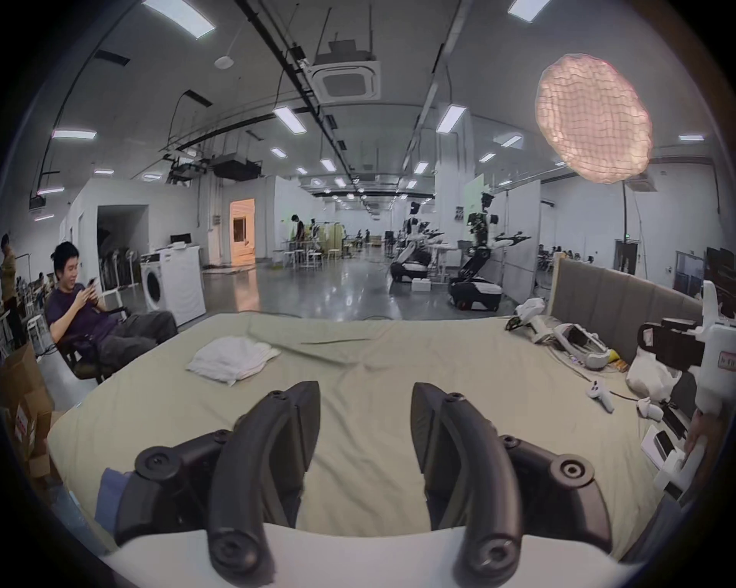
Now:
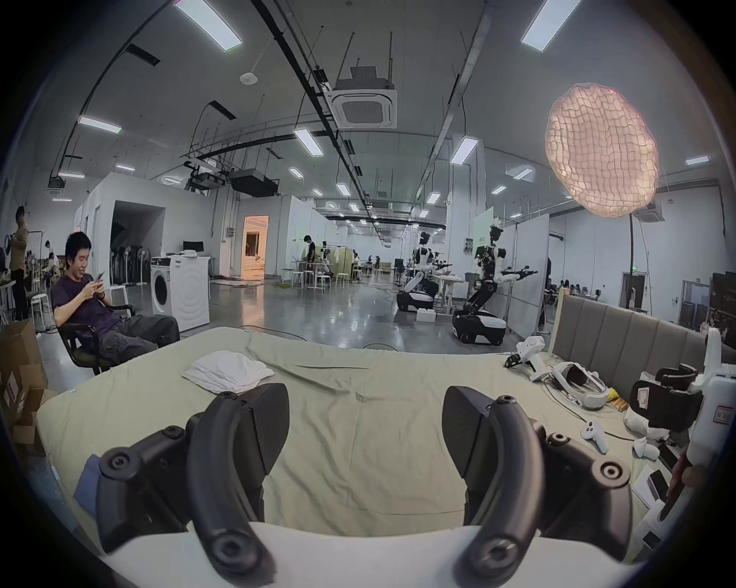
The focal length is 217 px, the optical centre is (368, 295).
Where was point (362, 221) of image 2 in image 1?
[350, 195]
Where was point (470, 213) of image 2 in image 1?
[460, 181]
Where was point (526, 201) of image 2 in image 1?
[515, 169]
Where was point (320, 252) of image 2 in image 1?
[309, 230]
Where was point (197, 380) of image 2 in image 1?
[202, 370]
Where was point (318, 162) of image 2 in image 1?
[301, 139]
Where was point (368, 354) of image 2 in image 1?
[370, 325]
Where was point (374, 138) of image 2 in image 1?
[357, 111]
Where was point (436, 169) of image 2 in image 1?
[423, 139]
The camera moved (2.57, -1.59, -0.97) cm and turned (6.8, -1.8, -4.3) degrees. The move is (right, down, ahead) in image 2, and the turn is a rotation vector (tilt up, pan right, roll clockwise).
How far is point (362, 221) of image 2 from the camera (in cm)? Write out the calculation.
Match in image 1: (350, 195)
Lens distortion: small
With the camera's turn undone = (350, 195) rotated by (-6.8, 1.8, 4.3) degrees = (364, 224)
Disparity in y = 224 − 221 = 3 px, too small to triangulate
Depth by eye ≈ 698.0 cm
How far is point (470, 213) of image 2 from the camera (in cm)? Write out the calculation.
Match in image 1: (460, 181)
Lens distortion: too large to triangulate
Depth by eye ≈ 539.4 cm
